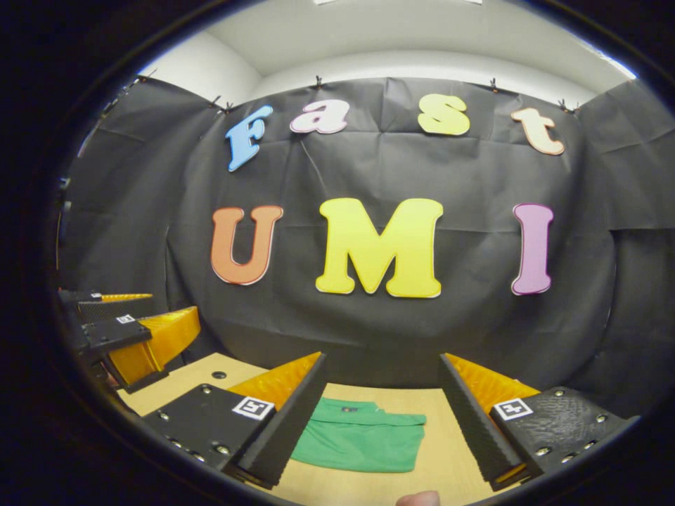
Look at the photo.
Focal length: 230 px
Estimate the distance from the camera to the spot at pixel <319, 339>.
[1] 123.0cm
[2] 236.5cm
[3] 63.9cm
3

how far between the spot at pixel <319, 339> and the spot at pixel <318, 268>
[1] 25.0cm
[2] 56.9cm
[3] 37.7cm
1

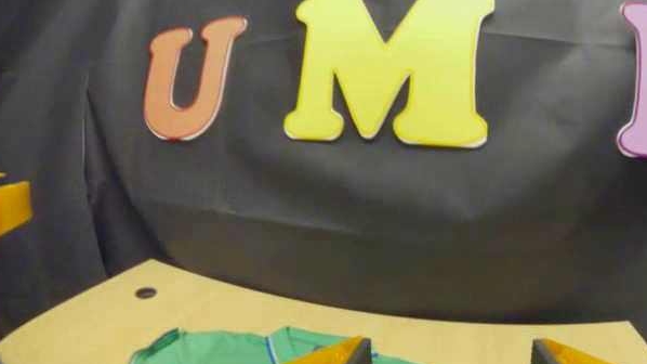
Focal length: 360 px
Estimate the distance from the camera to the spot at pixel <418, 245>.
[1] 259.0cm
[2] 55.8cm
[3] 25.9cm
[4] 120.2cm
2

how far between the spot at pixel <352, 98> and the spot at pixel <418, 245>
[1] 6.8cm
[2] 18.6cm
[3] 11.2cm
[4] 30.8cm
4

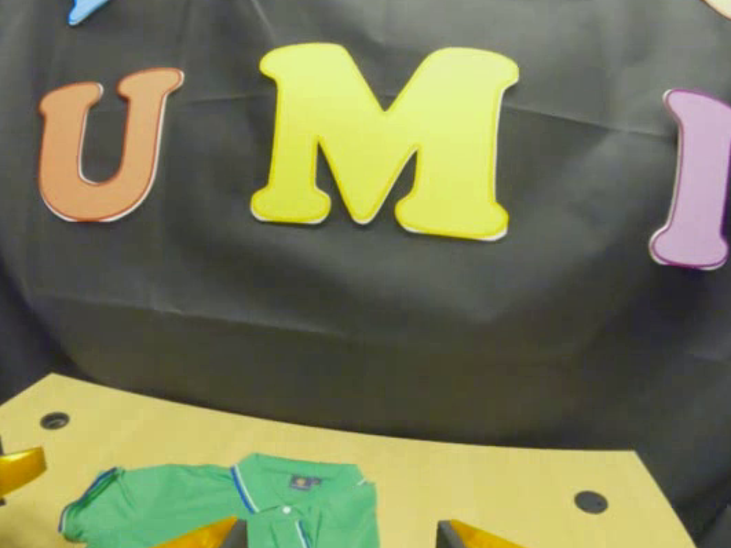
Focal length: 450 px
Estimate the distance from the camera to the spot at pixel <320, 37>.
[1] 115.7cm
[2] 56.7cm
2

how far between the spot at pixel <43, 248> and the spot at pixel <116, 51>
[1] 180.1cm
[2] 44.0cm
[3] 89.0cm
2

